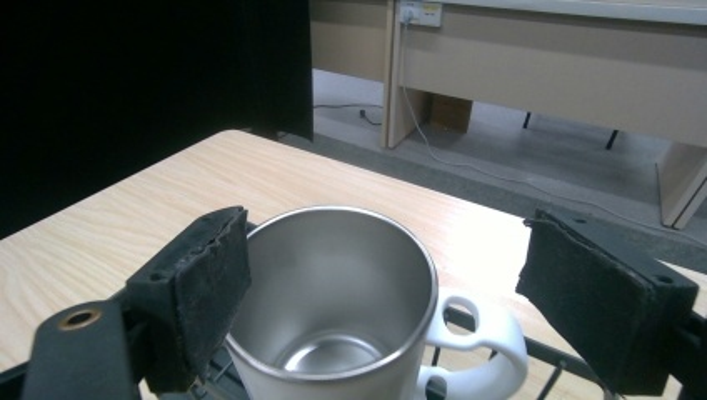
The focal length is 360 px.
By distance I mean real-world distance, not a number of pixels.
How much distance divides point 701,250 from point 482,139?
0.98 meters

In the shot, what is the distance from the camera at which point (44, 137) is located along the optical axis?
86.4 centimetres

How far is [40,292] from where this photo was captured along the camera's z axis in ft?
1.05

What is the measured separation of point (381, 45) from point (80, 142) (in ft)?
3.88

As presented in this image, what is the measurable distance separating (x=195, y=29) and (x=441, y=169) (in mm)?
1130

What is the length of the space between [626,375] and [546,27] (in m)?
1.47

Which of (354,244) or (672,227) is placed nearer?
(354,244)

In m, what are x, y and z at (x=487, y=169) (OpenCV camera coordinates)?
(0.627, -0.142, 1.684)

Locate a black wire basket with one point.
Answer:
(539, 369)

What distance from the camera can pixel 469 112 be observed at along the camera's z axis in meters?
1.92

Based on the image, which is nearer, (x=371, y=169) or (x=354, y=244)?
(x=354, y=244)

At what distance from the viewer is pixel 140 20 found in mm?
959

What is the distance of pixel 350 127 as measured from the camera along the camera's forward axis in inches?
79.68

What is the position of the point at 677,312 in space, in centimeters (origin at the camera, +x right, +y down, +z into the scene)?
(5.7, 2.0, 6.3)

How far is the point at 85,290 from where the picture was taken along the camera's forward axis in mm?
322

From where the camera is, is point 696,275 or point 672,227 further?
point 672,227

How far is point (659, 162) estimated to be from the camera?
1670mm

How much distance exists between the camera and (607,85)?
1246mm
